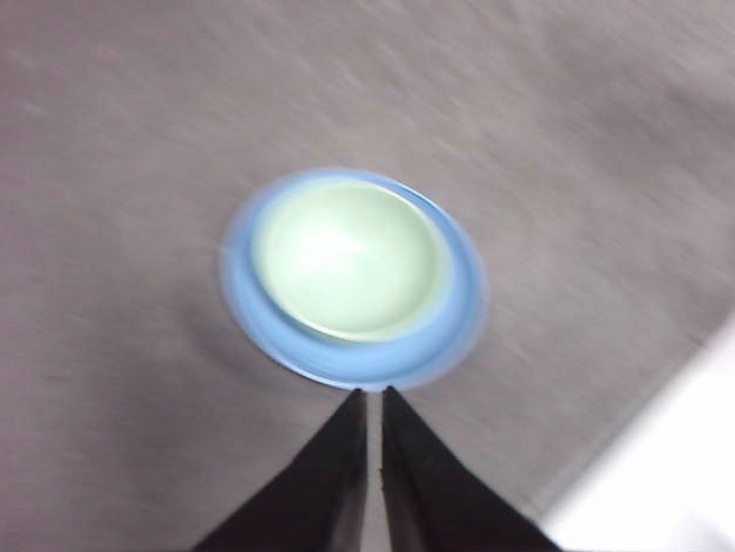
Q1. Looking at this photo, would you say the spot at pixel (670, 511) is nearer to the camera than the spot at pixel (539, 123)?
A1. Yes.

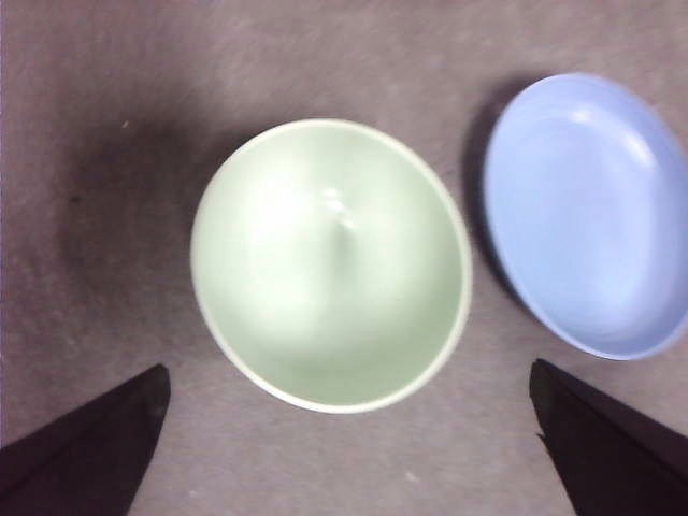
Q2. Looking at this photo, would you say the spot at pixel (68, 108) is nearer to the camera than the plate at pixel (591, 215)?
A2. Yes.

